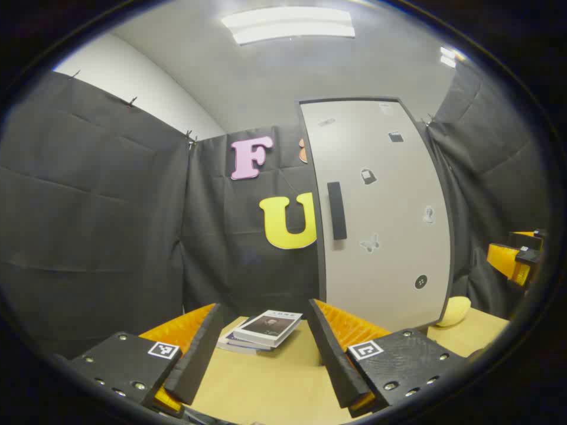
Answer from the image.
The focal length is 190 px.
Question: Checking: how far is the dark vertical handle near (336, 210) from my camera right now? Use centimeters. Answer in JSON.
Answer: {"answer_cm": 45}

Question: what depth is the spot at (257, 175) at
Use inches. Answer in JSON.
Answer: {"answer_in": 44}

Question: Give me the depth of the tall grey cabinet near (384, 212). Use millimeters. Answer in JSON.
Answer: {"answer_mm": 431}

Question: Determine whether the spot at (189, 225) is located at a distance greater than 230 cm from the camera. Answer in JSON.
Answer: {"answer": false}

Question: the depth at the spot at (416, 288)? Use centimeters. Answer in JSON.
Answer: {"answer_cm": 37}

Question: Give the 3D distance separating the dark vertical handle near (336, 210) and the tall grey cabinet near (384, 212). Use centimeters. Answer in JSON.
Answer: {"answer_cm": 13}

